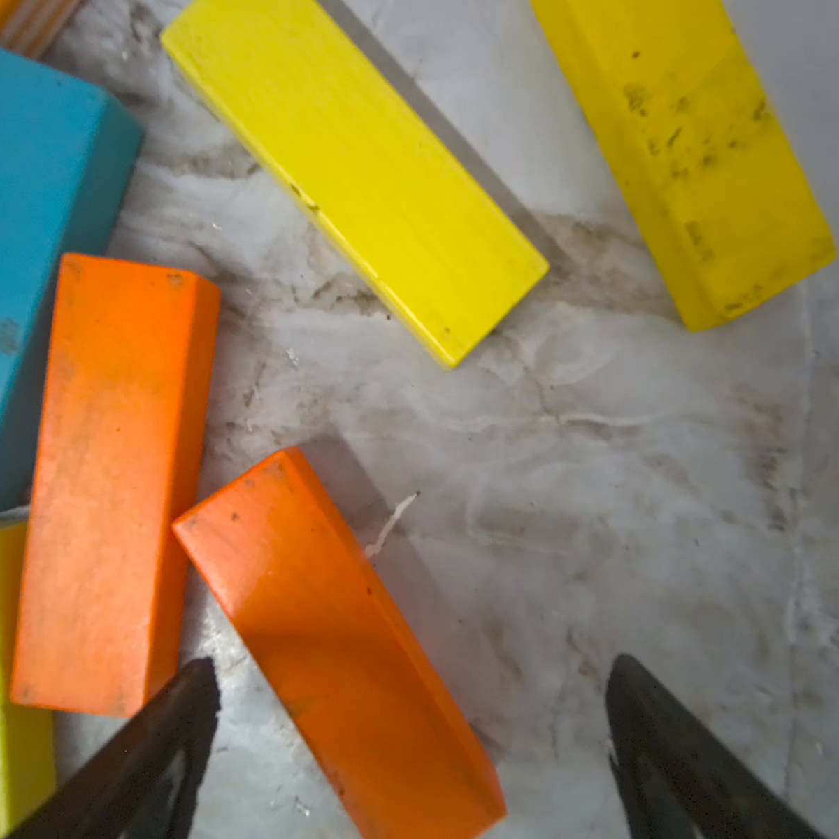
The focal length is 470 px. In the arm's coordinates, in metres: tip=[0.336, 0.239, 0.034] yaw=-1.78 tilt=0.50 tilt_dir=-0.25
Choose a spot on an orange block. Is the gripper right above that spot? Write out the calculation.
Orange block: pixel (333, 633)
Spot straight below the gripper: (416, 678)
Error right in the picture ≈ -0.017 m
Error up in the picture ≈ 0.009 m
Picture right, in the arm's axes = (cos(yaw), sin(yaw)) = (cos(-1.78), sin(-1.78)) = (-0.208, -0.978)
Picture up, in the arm's axes = (-sin(yaw), cos(yaw)) = (0.978, -0.208)
Move = error right × picture right + error up × picture up = -0.017 × (-0.208, -0.978) + 0.009 × (0.978, -0.208) = (0.012, 0.015) m
New position = tip + move = (0.336, 0.239) + (0.012, 0.015) = (0.348, 0.254) m
Length of the move = √(0.012² + 0.015²) = 0.019 m
Lined up (within 0.02 m)? 0.019 < 0.02, so yes
